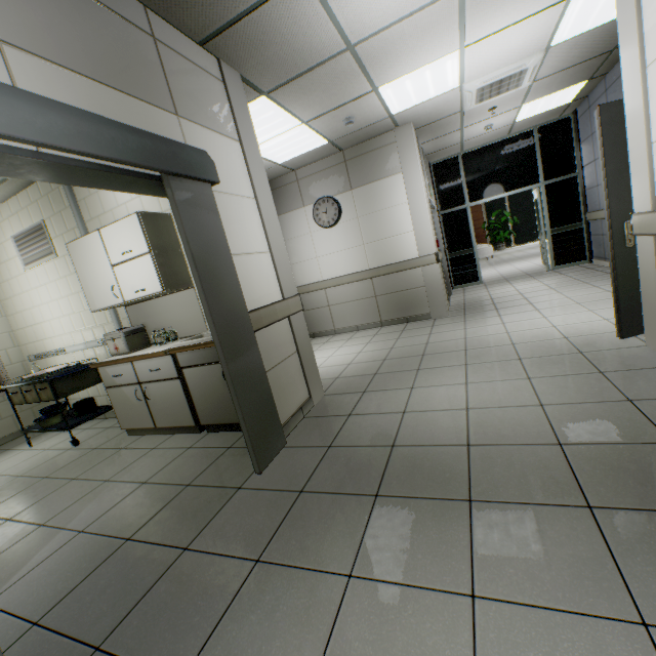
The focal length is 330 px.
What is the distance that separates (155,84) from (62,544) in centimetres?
312

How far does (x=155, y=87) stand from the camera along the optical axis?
7.14 ft

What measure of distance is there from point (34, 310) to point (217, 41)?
4638mm

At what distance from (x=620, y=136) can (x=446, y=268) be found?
5220mm

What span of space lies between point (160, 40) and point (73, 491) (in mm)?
3645

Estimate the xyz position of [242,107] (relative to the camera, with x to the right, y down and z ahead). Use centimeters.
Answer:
(-80, -206, 305)

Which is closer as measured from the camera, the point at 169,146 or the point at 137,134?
the point at 137,134

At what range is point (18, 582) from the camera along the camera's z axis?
192cm

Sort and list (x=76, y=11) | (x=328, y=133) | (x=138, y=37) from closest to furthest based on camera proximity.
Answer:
(x=76, y=11) < (x=138, y=37) < (x=328, y=133)

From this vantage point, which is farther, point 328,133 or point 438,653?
point 328,133

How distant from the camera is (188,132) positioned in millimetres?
2391

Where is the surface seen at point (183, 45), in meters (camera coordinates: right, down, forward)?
(-1.10, -2.15, 2.50)

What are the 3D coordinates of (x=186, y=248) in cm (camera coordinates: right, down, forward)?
(-93, -52, 214)

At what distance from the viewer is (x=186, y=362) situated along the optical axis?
3.20 metres

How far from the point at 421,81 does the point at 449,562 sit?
496 cm

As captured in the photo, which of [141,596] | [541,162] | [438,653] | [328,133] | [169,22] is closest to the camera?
[438,653]

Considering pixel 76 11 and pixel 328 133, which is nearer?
pixel 76 11

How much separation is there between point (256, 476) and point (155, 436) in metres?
1.93

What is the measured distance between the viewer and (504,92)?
196 inches

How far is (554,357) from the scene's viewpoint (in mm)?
3113

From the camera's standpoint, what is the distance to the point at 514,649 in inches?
41.4

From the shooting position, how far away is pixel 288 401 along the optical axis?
9.91 feet

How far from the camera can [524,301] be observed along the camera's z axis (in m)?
5.53
